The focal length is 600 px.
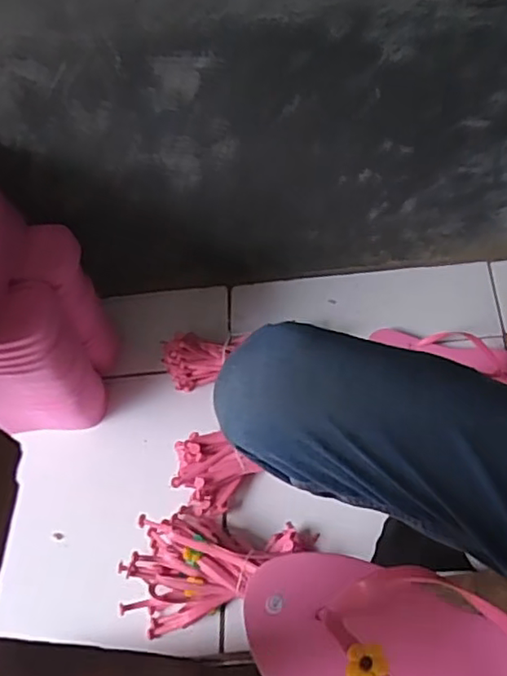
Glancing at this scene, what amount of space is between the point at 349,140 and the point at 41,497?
58.9 cm

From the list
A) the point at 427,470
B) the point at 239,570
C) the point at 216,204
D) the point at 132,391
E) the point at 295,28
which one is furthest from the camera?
the point at 132,391

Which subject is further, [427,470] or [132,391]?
[132,391]

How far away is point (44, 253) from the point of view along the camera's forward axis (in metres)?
0.727

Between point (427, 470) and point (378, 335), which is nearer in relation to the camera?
point (427, 470)

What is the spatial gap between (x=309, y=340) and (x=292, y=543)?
36.8 centimetres

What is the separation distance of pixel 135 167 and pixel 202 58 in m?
0.178

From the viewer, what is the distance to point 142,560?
0.722 metres

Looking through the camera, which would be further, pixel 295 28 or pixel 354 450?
pixel 295 28

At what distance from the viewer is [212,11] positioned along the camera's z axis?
0.564m

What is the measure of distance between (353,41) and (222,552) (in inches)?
22.40

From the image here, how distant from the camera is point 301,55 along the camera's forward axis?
596mm

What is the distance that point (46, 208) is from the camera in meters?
0.810

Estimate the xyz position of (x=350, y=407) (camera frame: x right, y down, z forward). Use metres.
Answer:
(0.069, 0.048, 0.407)

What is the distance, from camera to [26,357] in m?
0.708

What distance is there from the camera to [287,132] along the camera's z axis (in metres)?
0.678

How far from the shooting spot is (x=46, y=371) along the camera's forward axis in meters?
0.724

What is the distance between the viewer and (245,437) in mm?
427

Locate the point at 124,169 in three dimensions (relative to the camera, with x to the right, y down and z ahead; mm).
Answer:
(-146, -201, 746)

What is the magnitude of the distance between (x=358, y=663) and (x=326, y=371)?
17.9 cm

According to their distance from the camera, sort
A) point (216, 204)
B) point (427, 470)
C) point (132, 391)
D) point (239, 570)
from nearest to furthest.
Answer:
point (427, 470) → point (239, 570) → point (216, 204) → point (132, 391)

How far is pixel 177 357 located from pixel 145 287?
0.158 meters

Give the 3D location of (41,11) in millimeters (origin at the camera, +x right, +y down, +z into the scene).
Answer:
(-185, -297, 581)
